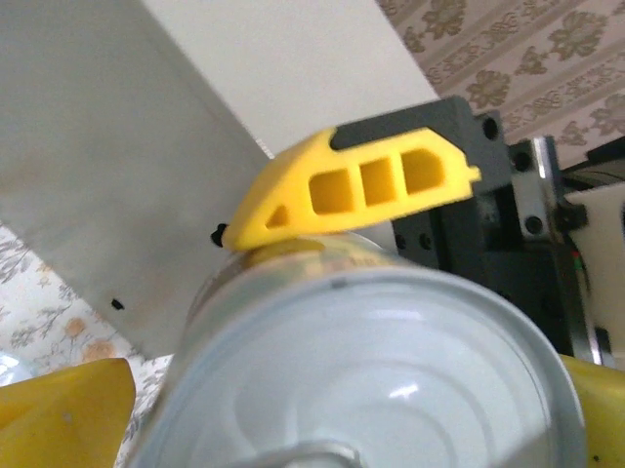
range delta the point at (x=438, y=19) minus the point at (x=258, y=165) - 451 mm.
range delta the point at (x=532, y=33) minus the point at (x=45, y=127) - 352 mm.
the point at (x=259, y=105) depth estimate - 174 mm.
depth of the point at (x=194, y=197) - 200 mm.
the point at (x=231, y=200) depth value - 187 mm.
